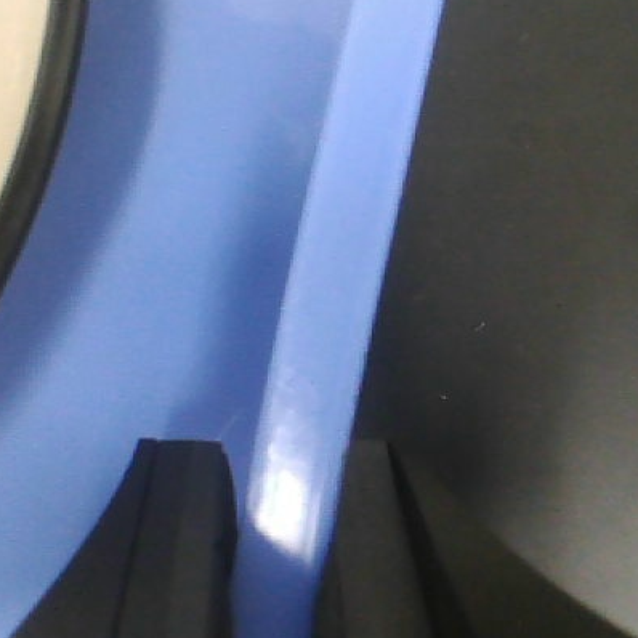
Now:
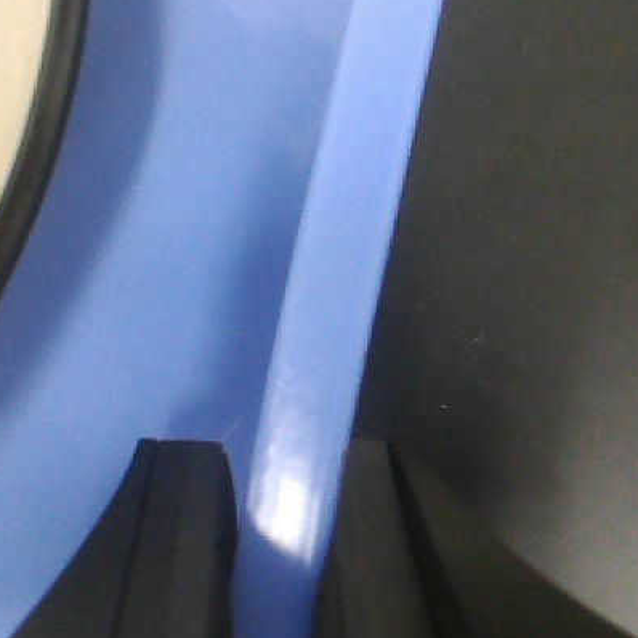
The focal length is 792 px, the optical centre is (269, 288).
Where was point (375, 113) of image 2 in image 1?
[376, 111]
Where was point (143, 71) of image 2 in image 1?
[142, 67]
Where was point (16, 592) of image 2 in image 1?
[16, 589]
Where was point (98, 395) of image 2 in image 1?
[98, 392]
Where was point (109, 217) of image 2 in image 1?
[109, 214]
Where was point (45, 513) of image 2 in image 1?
[45, 511]
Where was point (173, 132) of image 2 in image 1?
[173, 128]
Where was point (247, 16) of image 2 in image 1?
[247, 12]
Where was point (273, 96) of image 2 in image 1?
[273, 92]
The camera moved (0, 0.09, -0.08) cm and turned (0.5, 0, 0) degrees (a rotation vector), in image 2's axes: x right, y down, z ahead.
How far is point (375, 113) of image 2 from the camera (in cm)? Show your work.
Same point in image 1: (376, 111)
Lens distortion: small
With the camera's turn undone = (376, 111) rotated by (-0.5, 0, 0) degrees = (376, 118)
Shift in y = 118 - 113 = 5 px, too small to triangulate
Estimated depth ≈ 11.1 cm
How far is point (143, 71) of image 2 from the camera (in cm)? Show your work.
Same point in image 1: (142, 67)
Lens distortion: small
With the camera's turn undone = (142, 67) rotated by (-0.5, 0, 0) degrees = (142, 74)
Shift in y = 74 - 71 = 3 px, too small to triangulate
Estimated depth ≈ 20.0 cm
